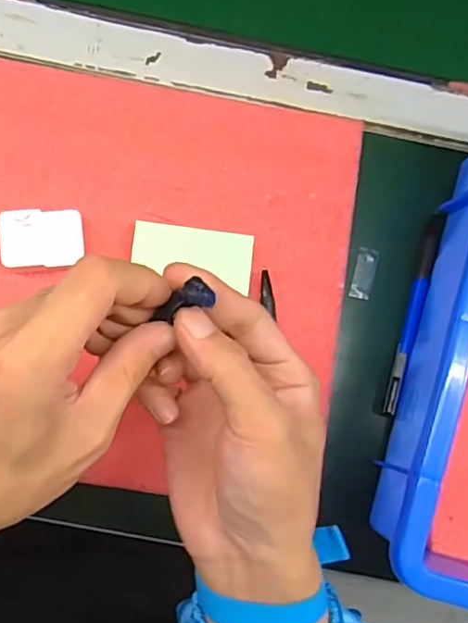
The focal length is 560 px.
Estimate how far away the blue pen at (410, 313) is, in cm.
37.9
